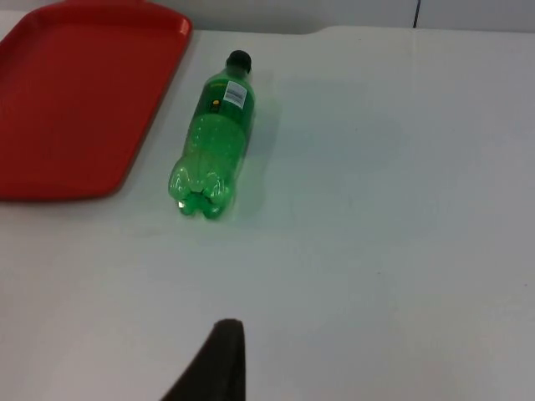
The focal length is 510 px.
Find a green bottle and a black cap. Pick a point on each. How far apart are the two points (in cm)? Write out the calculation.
Green bottle: at (205, 173), depth ≈ 48.4 cm
Black cap: at (238, 58), depth ≈ 62.3 cm
Gap in the image plane ≈ 15.3 cm
Depth gap = 62.3 − 48.4 = 13.9 cm
Distance = √(gap in the image plane² + depth gap²) = √(15.3² + 13.9²) = 20.7 cm
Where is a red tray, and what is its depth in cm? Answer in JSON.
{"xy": [88, 66], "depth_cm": 68.3}
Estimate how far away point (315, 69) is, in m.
0.67
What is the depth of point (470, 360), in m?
0.41
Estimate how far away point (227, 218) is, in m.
0.51
